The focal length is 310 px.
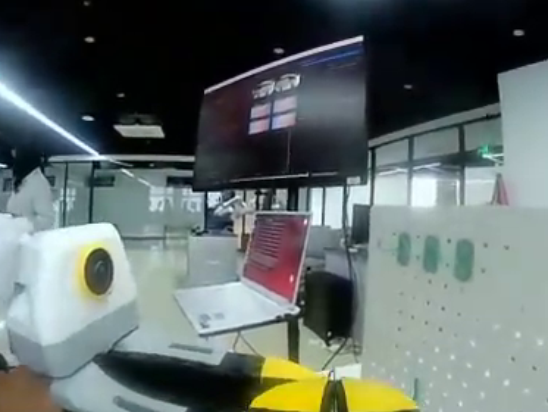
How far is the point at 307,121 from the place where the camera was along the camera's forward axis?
701 millimetres

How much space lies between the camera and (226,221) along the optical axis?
486.3cm

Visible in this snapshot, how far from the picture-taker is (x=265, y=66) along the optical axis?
0.818 m

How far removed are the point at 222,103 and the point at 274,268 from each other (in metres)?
0.525

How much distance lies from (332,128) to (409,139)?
14.341 ft

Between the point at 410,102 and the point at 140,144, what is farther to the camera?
the point at 140,144

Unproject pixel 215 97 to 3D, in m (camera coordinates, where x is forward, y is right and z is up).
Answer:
(0.965, -0.200, 0.352)

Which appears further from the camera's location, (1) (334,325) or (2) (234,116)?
(1) (334,325)

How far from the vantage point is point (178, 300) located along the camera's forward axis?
0.832 meters

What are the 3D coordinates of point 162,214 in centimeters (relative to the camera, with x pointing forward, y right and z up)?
(531.1, -200.6, -11.5)

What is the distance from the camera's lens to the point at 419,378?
0.311 meters

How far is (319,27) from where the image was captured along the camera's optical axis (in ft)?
7.562

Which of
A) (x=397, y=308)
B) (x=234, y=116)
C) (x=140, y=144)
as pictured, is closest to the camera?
(x=397, y=308)

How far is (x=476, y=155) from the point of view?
327.5cm

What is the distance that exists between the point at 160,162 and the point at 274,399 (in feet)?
18.535

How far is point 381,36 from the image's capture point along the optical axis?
7.594ft

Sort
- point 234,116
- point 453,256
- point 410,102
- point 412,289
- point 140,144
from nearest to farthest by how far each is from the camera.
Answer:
point 453,256
point 412,289
point 234,116
point 410,102
point 140,144

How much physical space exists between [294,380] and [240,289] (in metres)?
0.845

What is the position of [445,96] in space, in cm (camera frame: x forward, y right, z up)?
(317.3, 200.7, 138.1)

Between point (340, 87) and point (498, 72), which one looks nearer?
point (340, 87)

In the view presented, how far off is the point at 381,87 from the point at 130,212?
14.843 feet

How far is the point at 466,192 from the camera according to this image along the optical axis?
11.216ft

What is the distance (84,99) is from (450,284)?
15.328 ft
